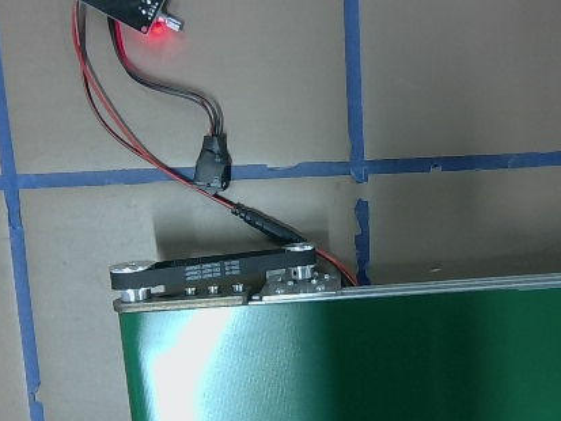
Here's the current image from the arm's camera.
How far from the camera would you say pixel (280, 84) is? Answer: Estimated at 429 millimeters.
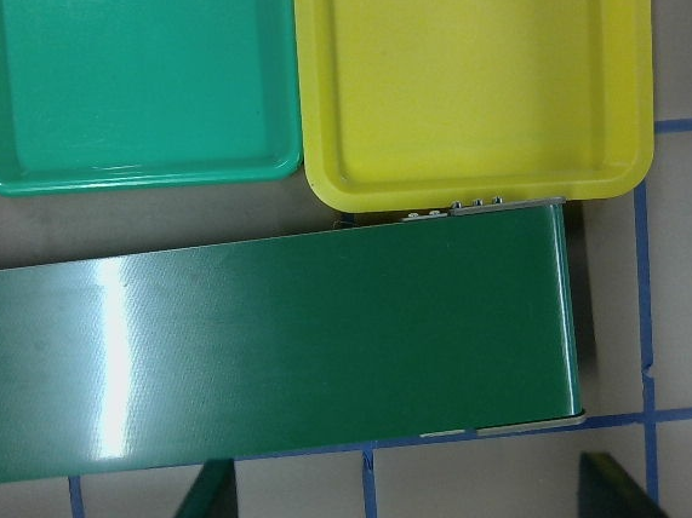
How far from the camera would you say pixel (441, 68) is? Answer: Estimated at 447 millimeters.
